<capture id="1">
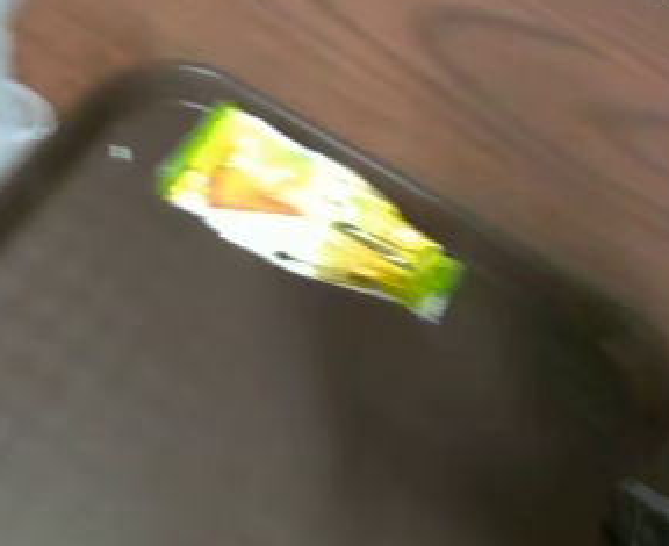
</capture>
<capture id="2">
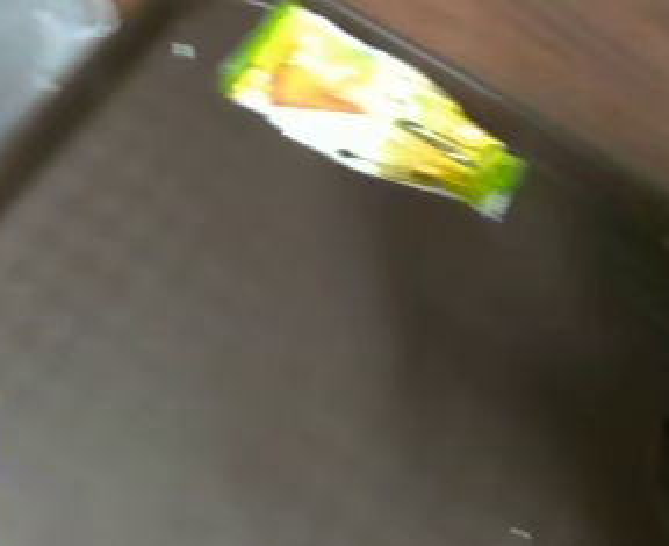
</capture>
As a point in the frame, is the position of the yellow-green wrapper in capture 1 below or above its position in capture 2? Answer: below
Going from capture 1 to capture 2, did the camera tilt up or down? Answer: down
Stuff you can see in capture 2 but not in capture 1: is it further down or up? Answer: down
